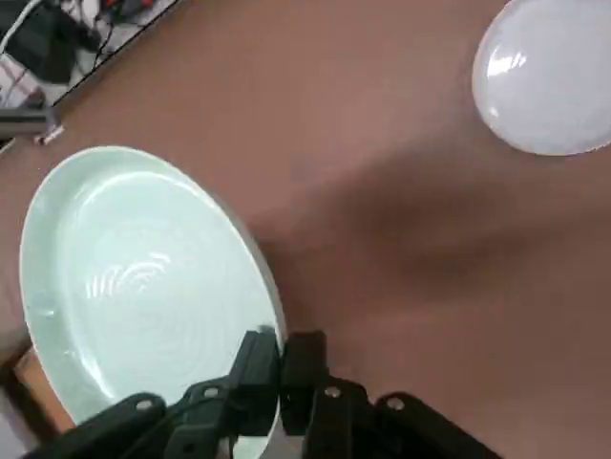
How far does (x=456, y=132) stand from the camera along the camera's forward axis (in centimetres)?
45.2

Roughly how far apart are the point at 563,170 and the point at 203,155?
0.508 meters

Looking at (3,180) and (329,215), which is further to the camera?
(3,180)

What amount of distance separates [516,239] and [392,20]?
310mm

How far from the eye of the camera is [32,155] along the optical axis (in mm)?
792

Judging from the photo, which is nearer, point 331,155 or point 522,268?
point 522,268

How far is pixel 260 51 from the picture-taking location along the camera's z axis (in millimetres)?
526

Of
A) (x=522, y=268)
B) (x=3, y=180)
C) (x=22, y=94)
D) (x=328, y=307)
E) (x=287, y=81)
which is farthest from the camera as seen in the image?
(x=3, y=180)

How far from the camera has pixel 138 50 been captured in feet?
2.001

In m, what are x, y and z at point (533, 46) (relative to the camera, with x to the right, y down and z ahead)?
(0.245, -0.204, 0.398)

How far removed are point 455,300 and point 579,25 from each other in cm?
34.1

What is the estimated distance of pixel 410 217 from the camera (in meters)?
0.502

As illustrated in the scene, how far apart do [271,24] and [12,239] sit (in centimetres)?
84.7

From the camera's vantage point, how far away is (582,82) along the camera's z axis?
0.390 metres

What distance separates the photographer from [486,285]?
48.4 centimetres

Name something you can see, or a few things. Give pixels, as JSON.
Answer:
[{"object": "pale mint green plate", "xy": [135, 277]}]

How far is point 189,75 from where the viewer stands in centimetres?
58.3

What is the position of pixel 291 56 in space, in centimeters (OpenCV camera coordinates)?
(-2.3, -24.5, 51.1)
